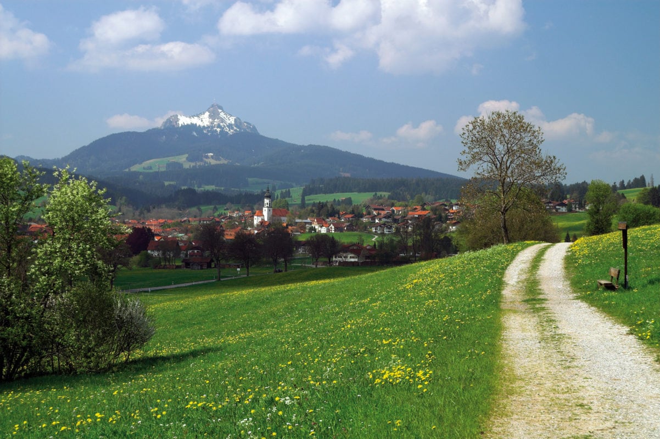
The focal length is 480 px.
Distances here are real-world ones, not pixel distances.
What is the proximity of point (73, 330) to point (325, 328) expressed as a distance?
39.6 feet

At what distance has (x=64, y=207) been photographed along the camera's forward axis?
25.4 m

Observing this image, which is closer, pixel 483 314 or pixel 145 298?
pixel 483 314

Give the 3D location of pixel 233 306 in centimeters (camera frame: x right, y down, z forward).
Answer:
(-920, 831, 4609)

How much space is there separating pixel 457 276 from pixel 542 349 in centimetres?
1844

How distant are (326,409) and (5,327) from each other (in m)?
18.6

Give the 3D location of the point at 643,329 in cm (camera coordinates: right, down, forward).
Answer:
(1016, 357, 1567)

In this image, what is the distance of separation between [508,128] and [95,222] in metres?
44.3

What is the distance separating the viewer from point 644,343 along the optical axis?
1441 cm

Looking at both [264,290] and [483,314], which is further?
[264,290]

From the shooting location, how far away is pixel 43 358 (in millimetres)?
23641

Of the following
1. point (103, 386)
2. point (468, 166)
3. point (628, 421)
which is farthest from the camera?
point (468, 166)

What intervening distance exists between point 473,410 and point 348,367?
16.4ft

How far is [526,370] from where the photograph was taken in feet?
41.5

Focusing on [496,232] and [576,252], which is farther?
[496,232]

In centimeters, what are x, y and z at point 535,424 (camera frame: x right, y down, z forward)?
(402, 401, 945)

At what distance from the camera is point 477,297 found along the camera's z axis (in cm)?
2430

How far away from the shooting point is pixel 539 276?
29672 mm

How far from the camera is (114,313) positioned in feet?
79.0

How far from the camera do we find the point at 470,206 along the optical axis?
56656 millimetres

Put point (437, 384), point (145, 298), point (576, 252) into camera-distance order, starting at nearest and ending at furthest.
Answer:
point (437, 384) < point (576, 252) < point (145, 298)

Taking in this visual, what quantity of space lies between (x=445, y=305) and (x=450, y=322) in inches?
157

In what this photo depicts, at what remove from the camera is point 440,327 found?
1841cm
